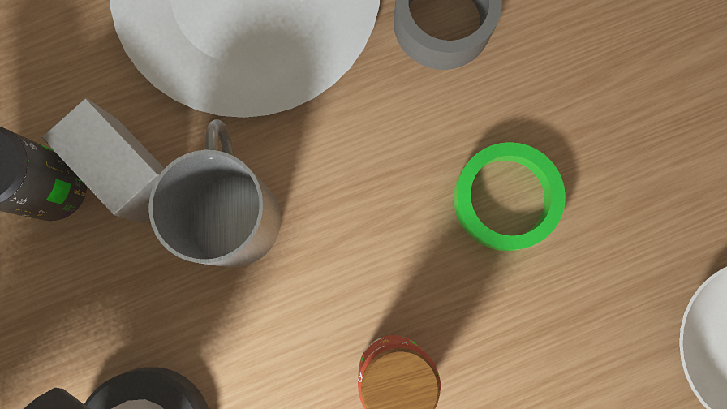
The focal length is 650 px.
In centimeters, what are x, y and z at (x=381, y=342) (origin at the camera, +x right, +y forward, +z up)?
(1.6, 55.8, -11.8)

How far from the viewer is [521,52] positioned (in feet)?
2.147

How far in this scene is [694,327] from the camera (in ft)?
1.997

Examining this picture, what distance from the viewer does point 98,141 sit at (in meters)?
0.562

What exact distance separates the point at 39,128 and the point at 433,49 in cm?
39.3

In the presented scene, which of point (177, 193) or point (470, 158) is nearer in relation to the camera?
point (177, 193)

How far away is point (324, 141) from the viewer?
64.3 cm

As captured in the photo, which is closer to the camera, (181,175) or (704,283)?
(181,175)

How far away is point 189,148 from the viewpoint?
642 mm

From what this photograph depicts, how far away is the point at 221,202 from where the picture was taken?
0.631 metres

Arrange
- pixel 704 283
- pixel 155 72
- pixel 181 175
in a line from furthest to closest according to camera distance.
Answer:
1. pixel 155 72
2. pixel 704 283
3. pixel 181 175

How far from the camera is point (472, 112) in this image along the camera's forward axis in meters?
0.647

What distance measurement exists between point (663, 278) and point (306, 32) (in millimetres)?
423

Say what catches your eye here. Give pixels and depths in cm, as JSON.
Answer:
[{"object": "jar", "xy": [397, 376], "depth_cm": 49.9}, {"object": "block", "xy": [106, 159], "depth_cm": 56.0}, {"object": "mug", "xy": [213, 206], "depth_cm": 63.1}]

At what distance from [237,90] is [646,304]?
44.5cm

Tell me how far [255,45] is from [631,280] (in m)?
0.433

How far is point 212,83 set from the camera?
63.9 cm

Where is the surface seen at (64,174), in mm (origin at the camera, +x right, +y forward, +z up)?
(-268, 586, 27)
